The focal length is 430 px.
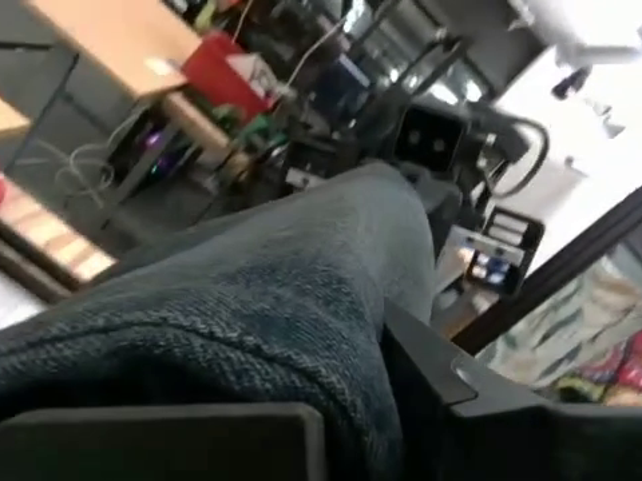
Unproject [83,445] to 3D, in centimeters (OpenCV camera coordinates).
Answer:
(-2.0, 1.7, 3.6)

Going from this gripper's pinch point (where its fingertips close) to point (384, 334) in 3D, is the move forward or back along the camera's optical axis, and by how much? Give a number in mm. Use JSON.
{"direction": "back", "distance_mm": 24}

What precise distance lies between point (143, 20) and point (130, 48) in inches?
21.78

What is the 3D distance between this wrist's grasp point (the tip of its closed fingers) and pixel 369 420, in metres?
0.048

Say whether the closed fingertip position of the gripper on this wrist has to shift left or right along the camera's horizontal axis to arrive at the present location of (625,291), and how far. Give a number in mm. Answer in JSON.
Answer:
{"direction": "right", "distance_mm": 1837}

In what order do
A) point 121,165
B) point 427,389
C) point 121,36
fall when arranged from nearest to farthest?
point 427,389 → point 121,36 → point 121,165

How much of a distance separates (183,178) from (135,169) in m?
0.800

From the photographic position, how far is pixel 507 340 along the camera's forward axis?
3163 mm

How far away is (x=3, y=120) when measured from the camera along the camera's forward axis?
0.890 m

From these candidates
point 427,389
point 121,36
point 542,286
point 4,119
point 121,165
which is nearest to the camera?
point 427,389

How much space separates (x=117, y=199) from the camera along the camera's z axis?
7.587 feet

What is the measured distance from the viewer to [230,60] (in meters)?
2.164

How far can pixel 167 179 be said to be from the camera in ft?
9.543

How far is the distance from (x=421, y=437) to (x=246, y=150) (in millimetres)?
2002

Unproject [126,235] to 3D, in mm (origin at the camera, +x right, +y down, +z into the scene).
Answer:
(-1018, -24, 2251)

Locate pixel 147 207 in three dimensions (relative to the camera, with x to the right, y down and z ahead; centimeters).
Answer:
(-102.7, -19.4, 255.6)

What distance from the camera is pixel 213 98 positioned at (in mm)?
2179

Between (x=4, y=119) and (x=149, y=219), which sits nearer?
(x=4, y=119)

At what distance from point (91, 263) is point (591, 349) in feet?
8.705

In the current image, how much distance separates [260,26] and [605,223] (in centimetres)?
354.2

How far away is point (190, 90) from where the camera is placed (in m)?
2.163

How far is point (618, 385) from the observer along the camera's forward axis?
2169 mm

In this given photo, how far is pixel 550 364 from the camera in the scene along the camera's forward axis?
2636mm

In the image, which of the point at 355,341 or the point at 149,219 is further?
the point at 149,219

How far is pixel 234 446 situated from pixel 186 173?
124.77 inches

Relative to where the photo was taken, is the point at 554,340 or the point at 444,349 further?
the point at 554,340

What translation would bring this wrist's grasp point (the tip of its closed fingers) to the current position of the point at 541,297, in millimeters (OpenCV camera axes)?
(293, 58, 484)
